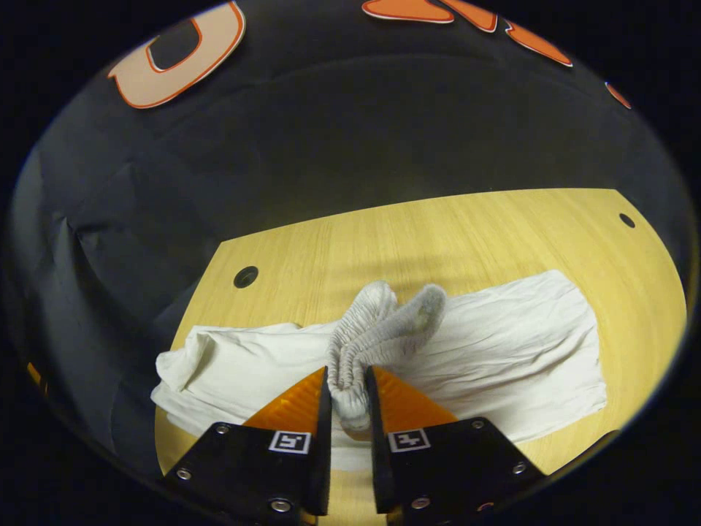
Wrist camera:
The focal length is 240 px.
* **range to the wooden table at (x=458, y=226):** 0.374m
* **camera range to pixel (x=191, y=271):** 0.535m
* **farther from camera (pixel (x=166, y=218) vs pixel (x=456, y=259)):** Pixel (x=166, y=218)
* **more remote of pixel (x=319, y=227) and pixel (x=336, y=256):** Pixel (x=319, y=227)
